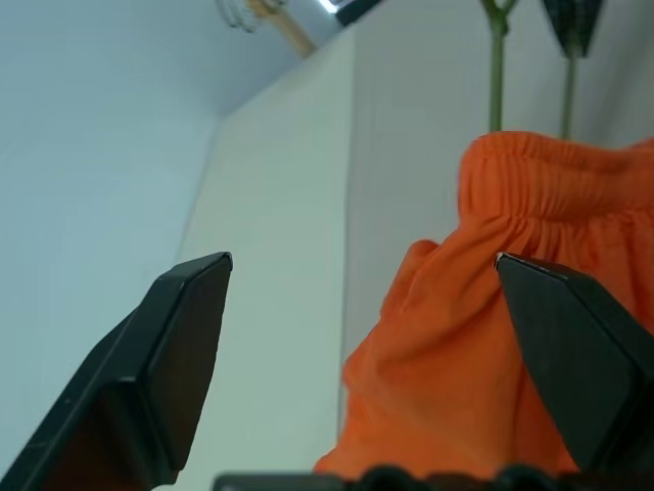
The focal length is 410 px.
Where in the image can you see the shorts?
[481,348]

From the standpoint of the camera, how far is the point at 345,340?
0.38 metres

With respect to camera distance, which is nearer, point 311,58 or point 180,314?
point 180,314

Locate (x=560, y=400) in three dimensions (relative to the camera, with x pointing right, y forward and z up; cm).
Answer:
(4.6, 7.9, -3.0)

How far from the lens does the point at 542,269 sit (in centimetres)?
8.7

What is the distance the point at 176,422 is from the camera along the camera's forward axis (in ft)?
0.22

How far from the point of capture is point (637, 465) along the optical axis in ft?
0.21

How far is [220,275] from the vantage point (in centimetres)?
9.3

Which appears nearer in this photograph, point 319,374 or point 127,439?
point 127,439

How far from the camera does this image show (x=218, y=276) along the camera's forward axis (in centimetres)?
9.1

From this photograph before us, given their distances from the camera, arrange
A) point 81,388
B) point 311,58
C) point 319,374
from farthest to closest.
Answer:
point 311,58 → point 319,374 → point 81,388

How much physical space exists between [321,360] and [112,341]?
0.34 m

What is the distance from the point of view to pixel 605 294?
0.07 meters

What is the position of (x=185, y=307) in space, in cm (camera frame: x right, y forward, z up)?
(-2.5, 7.1, -1.1)

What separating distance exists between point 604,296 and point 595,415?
0.02 meters

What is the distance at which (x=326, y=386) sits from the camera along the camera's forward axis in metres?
0.37

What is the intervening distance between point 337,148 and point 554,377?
18.73 inches

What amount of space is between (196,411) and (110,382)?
0.02 m
